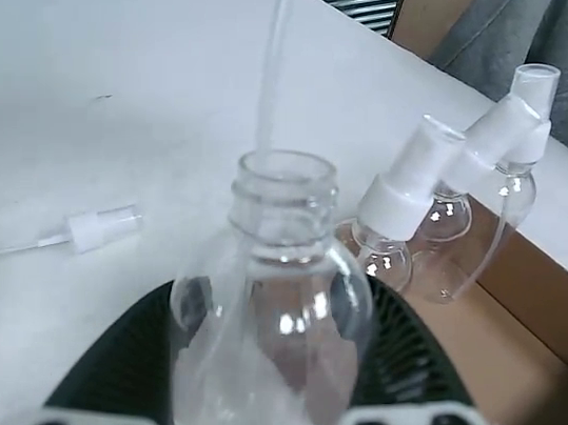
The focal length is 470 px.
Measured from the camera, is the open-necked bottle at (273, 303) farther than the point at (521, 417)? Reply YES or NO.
NO

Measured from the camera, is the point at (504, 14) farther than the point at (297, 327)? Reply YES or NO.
YES

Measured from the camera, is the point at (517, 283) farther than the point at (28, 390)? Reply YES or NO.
YES

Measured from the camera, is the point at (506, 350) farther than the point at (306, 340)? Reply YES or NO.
YES

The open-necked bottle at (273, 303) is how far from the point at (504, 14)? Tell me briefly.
Around 18.0 inches, point to point.

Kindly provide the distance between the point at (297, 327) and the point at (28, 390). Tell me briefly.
Around 7.1 inches, point to point.

